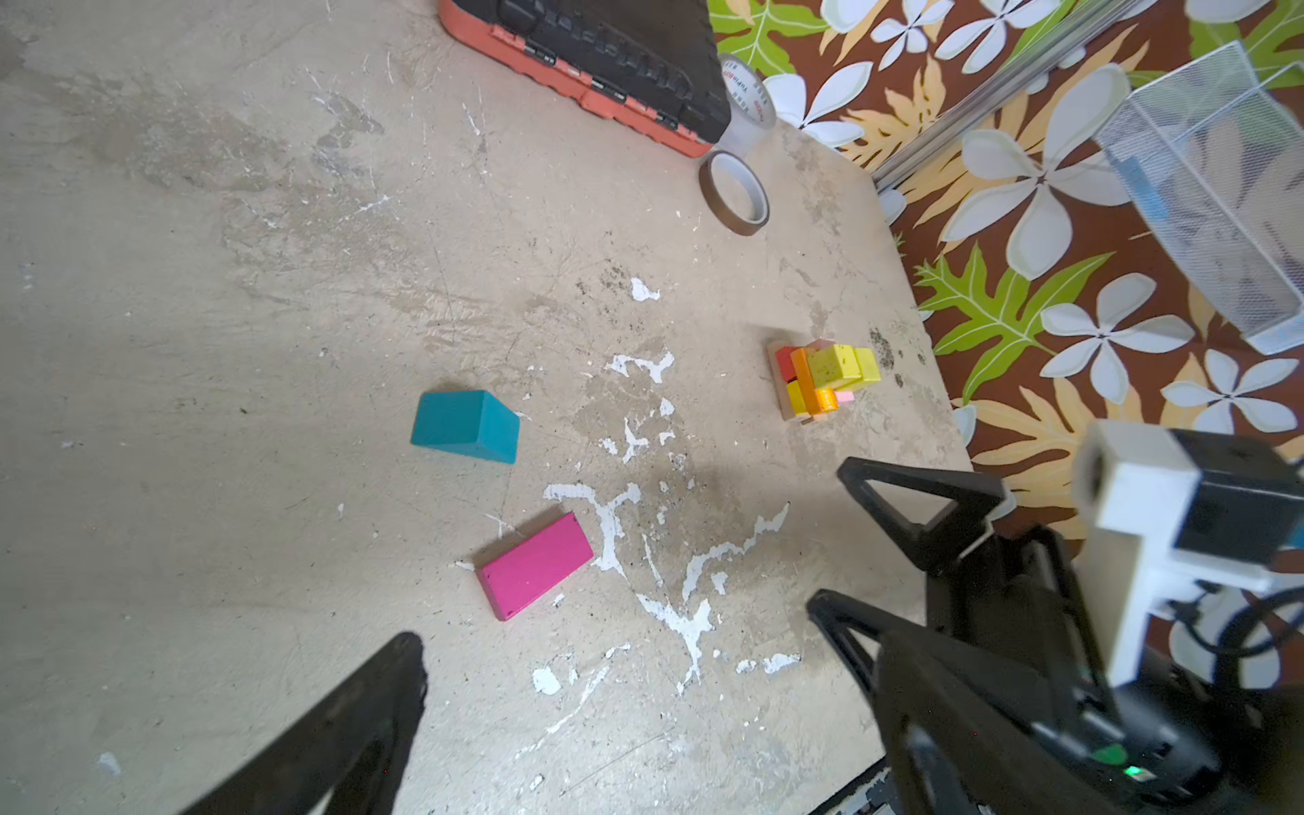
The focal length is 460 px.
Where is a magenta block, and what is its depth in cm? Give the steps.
Position in the image: (518, 578)
Opposite edges: (488, 598), (585, 537)
Size in the image = √((585 - 488)² + (598 - 537)²) = 115 px
True size ≈ 6.0 cm
Depth = focal length · true size / size in the image = 460 · 6.0 / 115 = 24.0 cm
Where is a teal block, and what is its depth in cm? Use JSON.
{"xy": [468, 422], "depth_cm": 24.9}
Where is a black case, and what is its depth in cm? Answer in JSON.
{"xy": [645, 43], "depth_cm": 40.3}
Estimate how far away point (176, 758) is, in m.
0.173
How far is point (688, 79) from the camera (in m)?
0.423
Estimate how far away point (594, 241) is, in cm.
37.6
